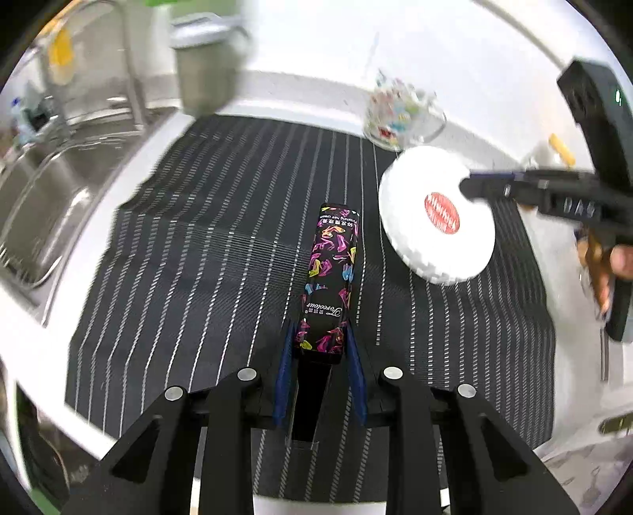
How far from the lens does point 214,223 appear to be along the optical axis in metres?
0.21

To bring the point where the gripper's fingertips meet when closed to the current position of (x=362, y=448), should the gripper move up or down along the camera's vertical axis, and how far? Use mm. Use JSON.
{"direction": "down", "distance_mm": 108}

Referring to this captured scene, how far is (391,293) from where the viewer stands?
0.22 metres

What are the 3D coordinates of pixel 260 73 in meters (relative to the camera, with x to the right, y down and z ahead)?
(-0.098, -0.321, 0.299)

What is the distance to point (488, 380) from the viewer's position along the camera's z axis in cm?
19.3

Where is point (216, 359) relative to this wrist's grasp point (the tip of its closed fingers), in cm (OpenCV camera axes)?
(-7.7, 3.4, 3.3)

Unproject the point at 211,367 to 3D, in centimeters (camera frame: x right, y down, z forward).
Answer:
(-8.1, 7.5, 15.9)

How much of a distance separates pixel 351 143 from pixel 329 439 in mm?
349

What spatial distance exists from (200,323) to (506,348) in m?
0.32

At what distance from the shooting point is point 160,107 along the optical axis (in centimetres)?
29.8

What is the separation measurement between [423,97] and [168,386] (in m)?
0.41

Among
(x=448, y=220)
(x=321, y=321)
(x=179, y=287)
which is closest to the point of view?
(x=321, y=321)

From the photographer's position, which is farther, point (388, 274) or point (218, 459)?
point (388, 274)

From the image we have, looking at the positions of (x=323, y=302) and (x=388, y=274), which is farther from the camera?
(x=388, y=274)

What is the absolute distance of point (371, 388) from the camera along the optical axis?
73 mm

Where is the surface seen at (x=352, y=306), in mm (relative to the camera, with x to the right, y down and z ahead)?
(28, 33, 204)

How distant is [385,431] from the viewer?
0.16m

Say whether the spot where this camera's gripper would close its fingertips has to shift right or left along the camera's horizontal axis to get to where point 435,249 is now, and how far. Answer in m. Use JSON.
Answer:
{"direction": "right", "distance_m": 0.070}

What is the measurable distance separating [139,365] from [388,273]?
23.7 cm

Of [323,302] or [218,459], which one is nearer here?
[218,459]

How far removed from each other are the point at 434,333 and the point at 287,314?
5.45 inches

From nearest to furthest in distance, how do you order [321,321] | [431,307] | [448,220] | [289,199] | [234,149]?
[321,321]
[448,220]
[431,307]
[289,199]
[234,149]

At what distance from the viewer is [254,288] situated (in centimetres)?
19.4

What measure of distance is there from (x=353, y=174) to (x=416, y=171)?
0.488 ft

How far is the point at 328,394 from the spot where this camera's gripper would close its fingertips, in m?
0.07

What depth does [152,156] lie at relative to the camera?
0.24 metres

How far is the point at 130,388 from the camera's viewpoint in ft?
0.44
